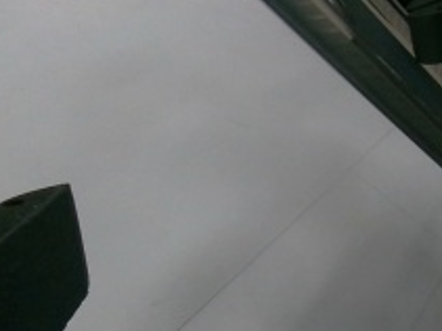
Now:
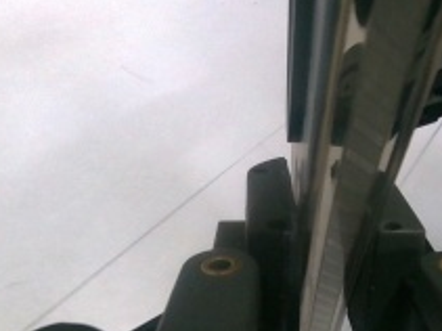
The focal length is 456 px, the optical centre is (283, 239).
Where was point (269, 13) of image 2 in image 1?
hidden
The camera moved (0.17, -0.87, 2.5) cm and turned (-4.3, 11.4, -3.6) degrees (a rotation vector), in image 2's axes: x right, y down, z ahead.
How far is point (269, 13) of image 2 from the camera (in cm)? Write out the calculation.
Match in image 1: hidden, so can't triangulate
Estimated depth: about 37.7 cm
